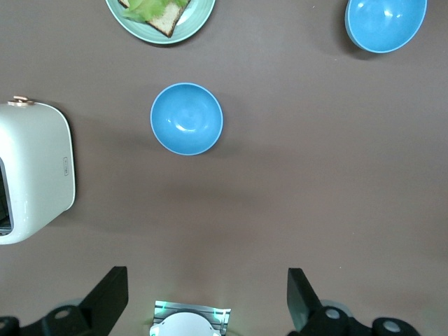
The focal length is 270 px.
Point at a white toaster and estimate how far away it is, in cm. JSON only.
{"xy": [36, 152], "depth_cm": 45.0}
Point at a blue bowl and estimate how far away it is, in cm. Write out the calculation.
Pixel: (185, 118)
Edge pixels: (186, 82), (186, 155)
Apparent size = 155 - 82 = 73 px
Actual size ~ 13.4 cm
Distance = focal length * actual size / apparent size = 270 * 13.4 / 73 = 49.6 cm
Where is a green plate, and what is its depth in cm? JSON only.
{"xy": [197, 13], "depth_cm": 49.1}
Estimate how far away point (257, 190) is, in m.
0.607
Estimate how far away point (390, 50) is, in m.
0.478
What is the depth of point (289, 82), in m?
0.539
